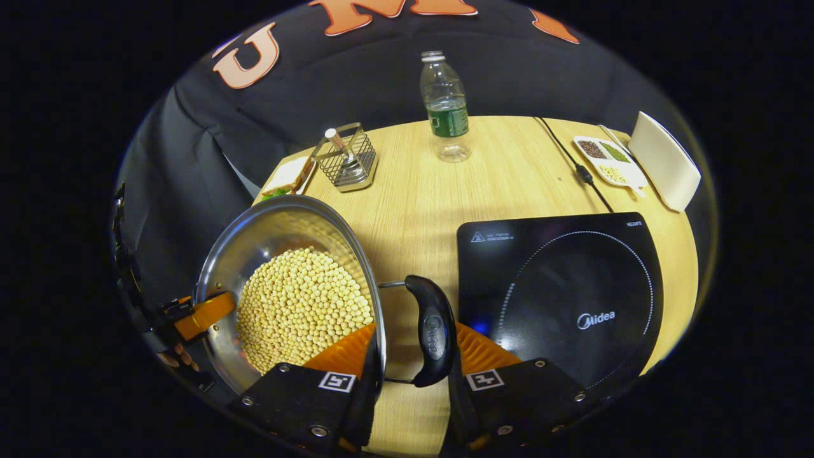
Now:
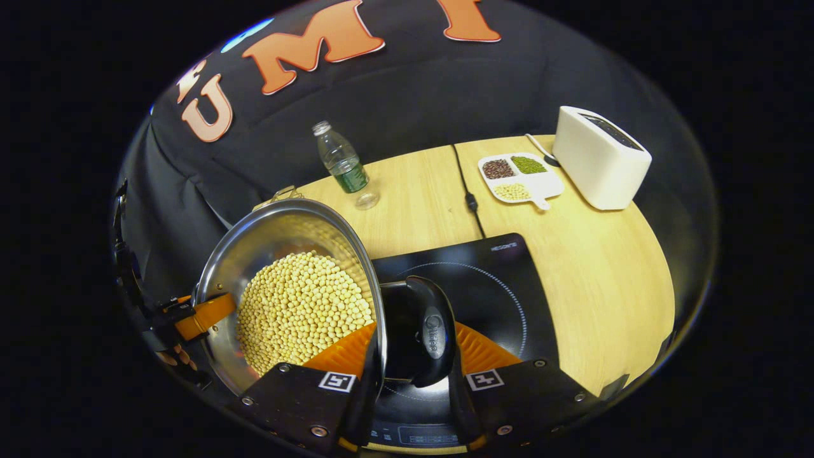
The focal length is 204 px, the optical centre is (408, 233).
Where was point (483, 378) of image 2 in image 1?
on the gripper
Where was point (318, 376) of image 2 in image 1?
on the gripper
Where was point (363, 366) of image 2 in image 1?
on the gripper
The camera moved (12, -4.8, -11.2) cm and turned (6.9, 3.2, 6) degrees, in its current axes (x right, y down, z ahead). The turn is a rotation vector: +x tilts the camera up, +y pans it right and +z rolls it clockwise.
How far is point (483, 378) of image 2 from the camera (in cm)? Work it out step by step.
Match in image 1: it moves with the camera, so can't triangulate
Depth by eye: about 5.9 cm
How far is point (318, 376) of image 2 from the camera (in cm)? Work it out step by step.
Match in image 1: it moves with the camera, so can't triangulate
Depth by eye: about 6.0 cm
